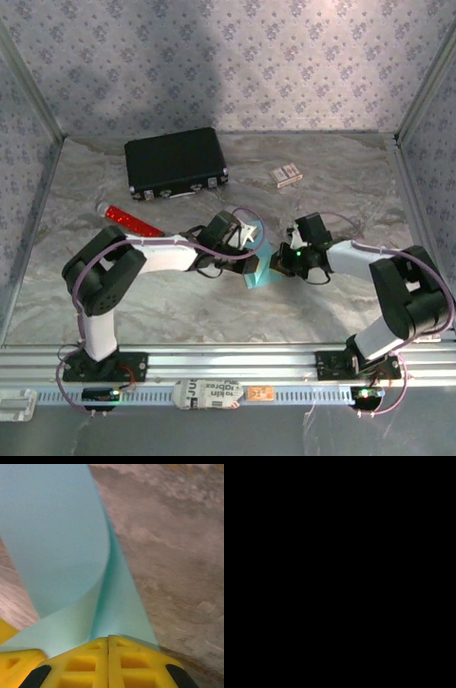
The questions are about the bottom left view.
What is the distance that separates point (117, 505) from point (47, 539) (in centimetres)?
5.6

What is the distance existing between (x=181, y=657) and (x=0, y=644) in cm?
9.0

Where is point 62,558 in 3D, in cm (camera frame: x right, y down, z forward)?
(-2.9, -1.0, 10.7)

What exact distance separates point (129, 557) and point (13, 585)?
0.132 metres

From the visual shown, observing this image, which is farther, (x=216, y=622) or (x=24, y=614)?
(x=24, y=614)

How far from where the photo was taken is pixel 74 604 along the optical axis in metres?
0.110

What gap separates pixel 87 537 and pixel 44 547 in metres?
0.040

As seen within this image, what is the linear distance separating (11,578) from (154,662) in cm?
14.6

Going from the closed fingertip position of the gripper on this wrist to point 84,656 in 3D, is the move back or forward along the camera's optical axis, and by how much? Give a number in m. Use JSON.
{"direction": "back", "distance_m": 0.023}

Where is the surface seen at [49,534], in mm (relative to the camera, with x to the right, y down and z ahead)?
(-38, -25, 108)

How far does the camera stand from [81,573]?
0.334ft

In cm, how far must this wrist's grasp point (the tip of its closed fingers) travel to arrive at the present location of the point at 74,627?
2.9

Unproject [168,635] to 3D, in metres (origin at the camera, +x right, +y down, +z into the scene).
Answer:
(0.025, 0.026, 0.079)

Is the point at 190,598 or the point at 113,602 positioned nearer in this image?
the point at 190,598

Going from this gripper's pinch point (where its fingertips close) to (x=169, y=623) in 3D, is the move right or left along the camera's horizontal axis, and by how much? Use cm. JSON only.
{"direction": "right", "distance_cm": 2.6}

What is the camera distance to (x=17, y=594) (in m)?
0.164

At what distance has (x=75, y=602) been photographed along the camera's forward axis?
4.35 inches

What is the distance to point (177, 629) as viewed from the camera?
0.076 m

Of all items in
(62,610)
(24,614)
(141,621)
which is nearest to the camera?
(141,621)

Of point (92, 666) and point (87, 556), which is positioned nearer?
point (92, 666)

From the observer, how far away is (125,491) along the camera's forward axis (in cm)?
7.1

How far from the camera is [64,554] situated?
0.105 meters

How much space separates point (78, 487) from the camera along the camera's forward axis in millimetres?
85

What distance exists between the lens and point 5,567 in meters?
0.163

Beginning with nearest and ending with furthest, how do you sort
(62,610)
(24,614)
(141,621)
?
(141,621), (62,610), (24,614)

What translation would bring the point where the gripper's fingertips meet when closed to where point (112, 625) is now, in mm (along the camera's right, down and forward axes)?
(2, -9, 4)
